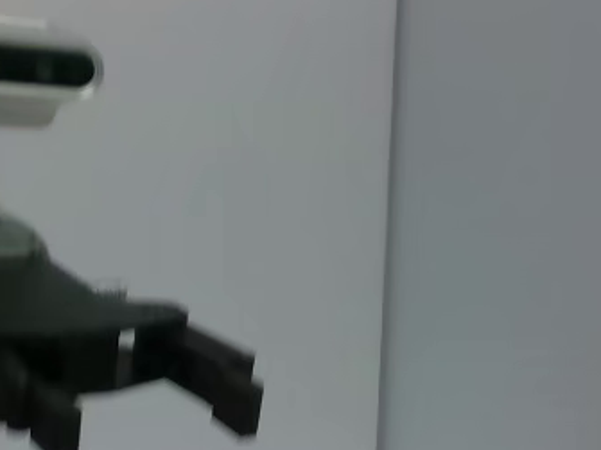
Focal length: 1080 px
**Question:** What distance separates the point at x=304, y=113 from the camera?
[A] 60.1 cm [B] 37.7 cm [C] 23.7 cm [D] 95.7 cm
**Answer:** [D]

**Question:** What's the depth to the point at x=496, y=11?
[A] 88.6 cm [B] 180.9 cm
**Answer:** [A]

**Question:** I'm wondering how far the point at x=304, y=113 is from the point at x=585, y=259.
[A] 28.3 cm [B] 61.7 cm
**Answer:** [A]

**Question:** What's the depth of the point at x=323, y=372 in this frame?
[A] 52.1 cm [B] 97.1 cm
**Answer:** [B]

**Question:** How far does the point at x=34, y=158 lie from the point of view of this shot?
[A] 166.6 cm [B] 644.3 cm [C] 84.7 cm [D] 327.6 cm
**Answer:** [C]

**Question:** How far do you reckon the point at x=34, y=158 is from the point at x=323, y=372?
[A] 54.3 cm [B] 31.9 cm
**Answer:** [B]

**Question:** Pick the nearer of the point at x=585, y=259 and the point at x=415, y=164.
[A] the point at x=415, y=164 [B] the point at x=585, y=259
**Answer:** [B]

